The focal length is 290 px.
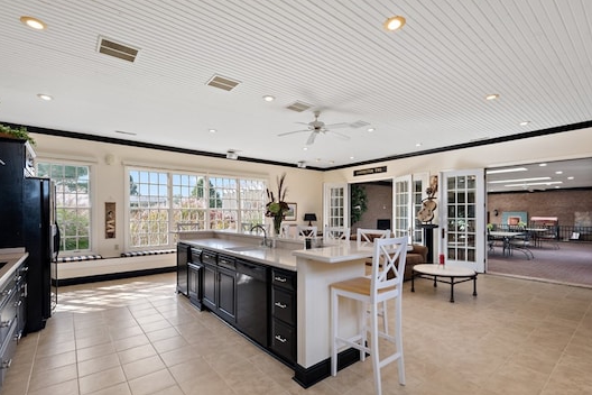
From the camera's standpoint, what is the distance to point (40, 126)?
5261 millimetres

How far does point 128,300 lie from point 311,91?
4100 mm

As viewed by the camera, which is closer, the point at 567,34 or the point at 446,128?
the point at 567,34

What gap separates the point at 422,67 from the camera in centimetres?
312

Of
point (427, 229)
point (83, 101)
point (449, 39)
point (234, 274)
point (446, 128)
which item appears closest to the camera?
point (449, 39)

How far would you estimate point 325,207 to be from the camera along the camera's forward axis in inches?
388

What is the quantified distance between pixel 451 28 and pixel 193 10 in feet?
6.82

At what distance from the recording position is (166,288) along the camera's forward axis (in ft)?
16.8

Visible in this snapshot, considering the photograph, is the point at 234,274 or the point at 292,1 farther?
the point at 234,274

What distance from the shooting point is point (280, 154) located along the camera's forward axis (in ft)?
25.2

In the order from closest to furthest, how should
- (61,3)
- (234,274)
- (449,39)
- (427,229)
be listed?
(61,3) → (449,39) → (234,274) → (427,229)

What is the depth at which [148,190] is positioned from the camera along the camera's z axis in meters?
6.58

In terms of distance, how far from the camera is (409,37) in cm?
260

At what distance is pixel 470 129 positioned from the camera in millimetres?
5402

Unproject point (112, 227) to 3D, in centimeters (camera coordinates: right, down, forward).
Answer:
(-380, 63, 603)

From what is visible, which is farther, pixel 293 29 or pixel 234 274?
pixel 234 274

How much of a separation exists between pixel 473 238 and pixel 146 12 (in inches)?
272

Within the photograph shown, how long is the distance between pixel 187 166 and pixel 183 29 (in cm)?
494

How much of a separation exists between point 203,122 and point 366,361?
14.0ft

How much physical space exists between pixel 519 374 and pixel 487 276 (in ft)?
13.9

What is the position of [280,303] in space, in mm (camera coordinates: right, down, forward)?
(-133, 937, 2521)

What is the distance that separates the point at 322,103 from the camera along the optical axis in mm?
4141

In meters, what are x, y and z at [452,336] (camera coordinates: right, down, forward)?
(1.71, 1.52, 3.10)
